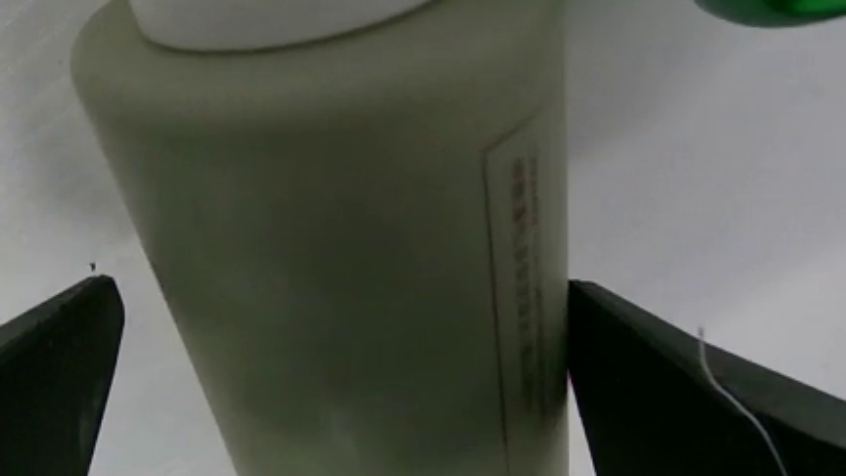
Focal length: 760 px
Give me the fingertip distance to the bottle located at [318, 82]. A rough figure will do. roughly 72 millimeters
